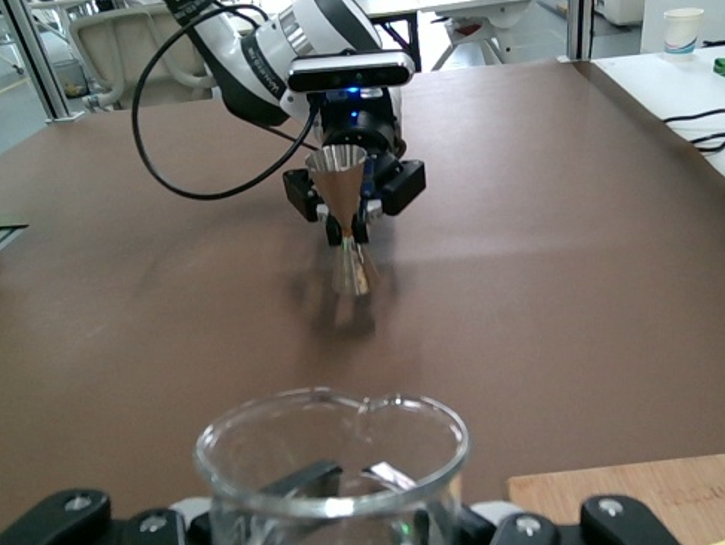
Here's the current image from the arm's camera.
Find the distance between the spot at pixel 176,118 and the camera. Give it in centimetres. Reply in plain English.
The depth of the spot at pixel 176,118 is 121.1 centimetres.
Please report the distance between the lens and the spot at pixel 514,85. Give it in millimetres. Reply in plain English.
The estimated depth of the spot at pixel 514,85 from the camera is 1085 millimetres.
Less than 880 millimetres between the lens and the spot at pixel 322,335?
yes
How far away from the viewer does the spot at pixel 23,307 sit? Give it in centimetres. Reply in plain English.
From the lens, the spot at pixel 23,307 is about 64.4 centimetres away.
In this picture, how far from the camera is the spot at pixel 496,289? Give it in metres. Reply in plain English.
The range from the camera to the spot at pixel 496,289 is 0.540 metres.
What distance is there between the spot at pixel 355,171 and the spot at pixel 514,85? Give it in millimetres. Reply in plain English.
The distance of the spot at pixel 355,171 from the spot at pixel 514,85 is about 756 millimetres.
